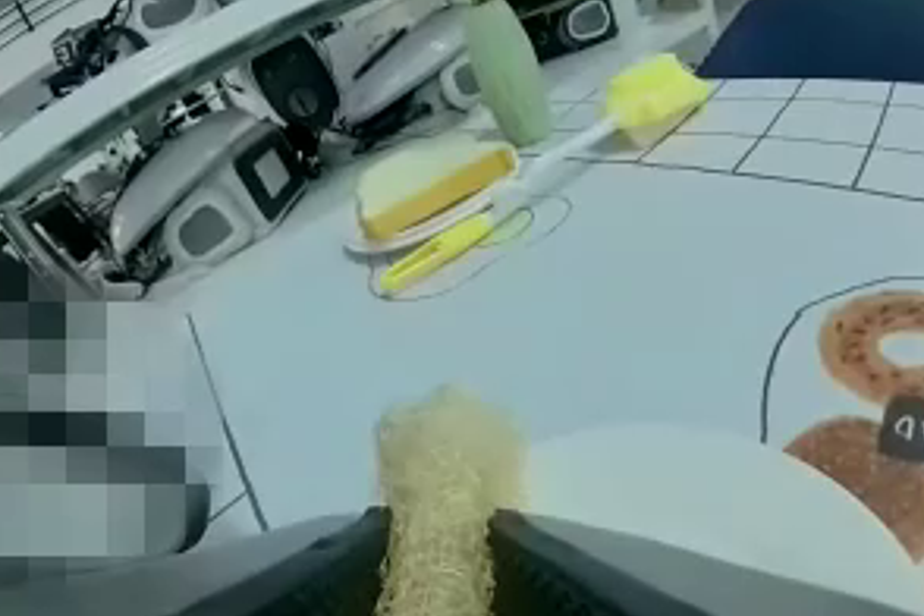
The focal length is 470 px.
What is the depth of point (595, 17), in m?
1.234
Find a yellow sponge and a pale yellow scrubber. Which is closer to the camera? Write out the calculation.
Yellow sponge: pixel (413, 183), depth ≈ 32.6 cm
Pale yellow scrubber: pixel (447, 457), depth ≈ 10.5 cm
Comparison: 10.5 < 32.6
Closer to the camera: pale yellow scrubber
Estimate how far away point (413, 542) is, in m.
0.096
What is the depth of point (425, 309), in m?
0.266
